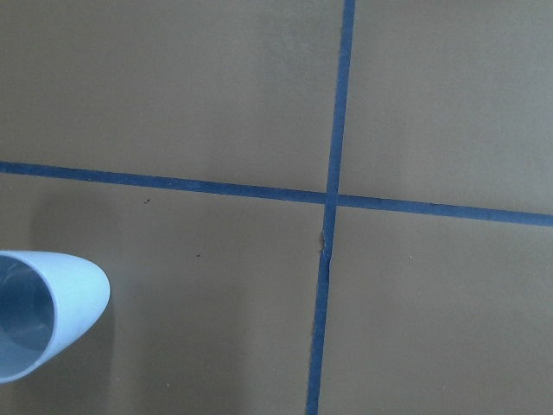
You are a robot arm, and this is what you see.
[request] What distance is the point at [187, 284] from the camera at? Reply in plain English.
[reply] Measured from the camera, the point at [187, 284] is 343 mm away.
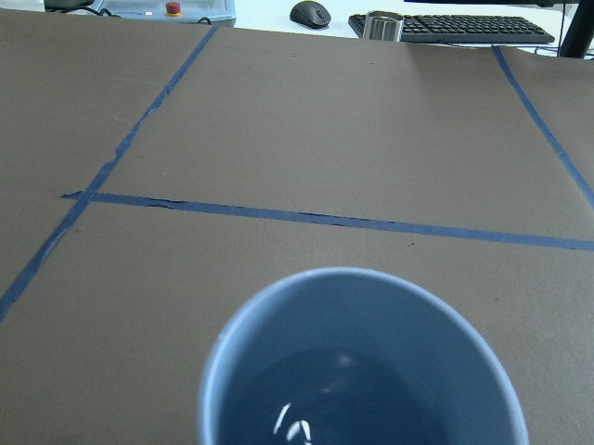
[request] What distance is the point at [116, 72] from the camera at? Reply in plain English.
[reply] Measured from the camera, the point at [116, 72] is 488 mm away.
